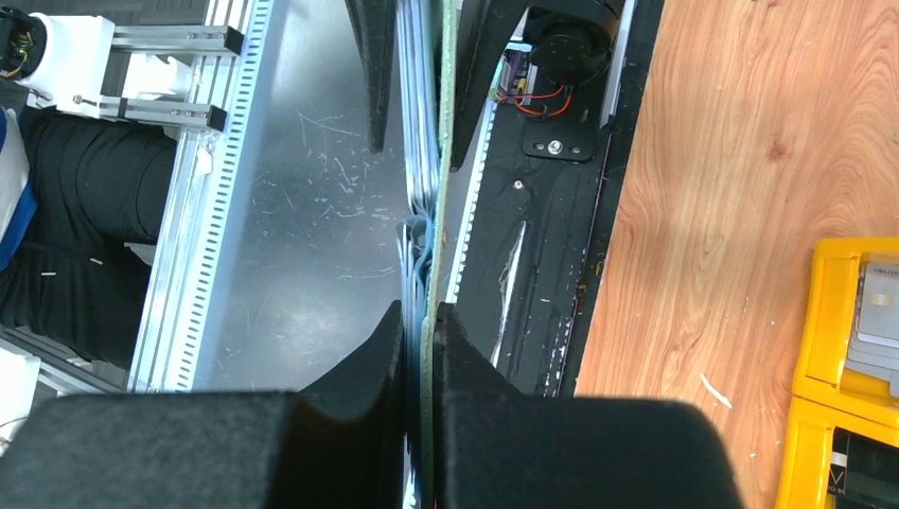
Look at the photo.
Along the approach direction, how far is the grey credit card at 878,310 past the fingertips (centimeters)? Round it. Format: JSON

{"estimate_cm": 10}

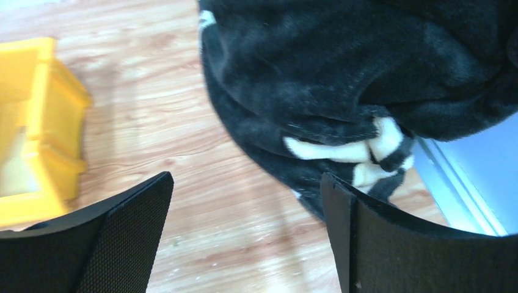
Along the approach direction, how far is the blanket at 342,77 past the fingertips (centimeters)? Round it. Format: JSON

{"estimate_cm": 7}

